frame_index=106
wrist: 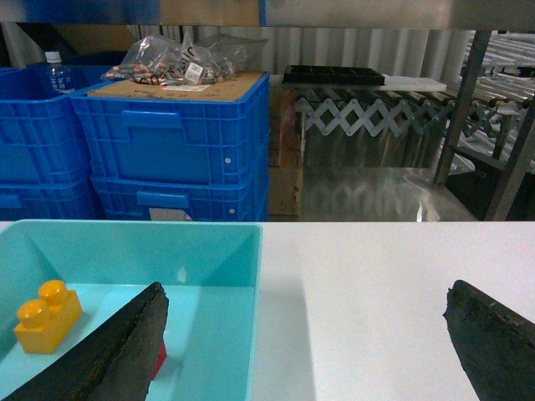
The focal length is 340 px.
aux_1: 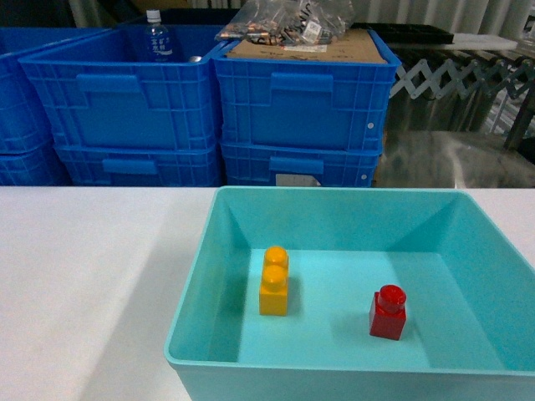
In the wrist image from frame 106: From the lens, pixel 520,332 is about 3 inches away.
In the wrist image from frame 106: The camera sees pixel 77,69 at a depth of 36 inches.
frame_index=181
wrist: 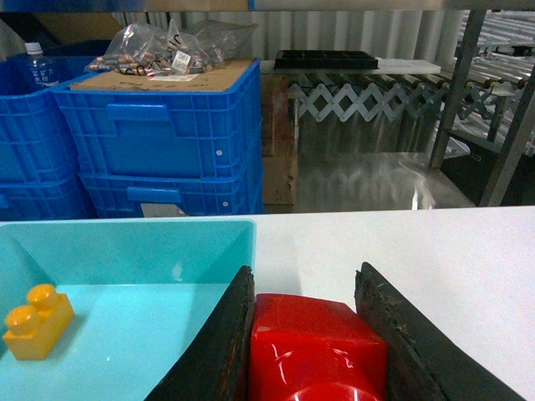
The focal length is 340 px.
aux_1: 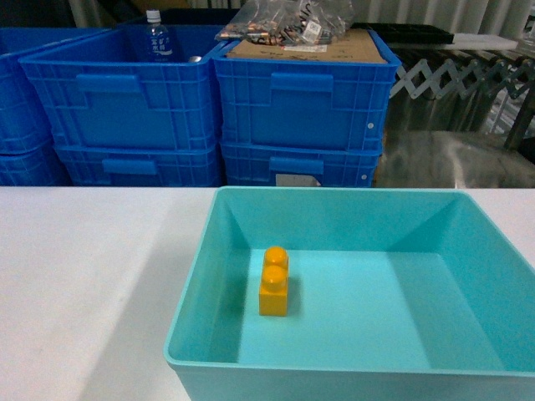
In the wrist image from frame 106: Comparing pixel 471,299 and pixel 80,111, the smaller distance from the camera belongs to pixel 471,299.
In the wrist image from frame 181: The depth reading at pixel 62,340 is 15 inches.
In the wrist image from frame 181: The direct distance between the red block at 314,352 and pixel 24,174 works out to 28 inches.
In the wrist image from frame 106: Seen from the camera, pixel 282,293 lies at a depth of 18 inches.
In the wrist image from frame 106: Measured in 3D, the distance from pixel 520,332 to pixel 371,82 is 65 inches.
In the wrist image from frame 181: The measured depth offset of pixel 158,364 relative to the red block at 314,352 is 11 inches.
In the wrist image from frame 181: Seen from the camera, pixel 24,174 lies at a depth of 24 inches.
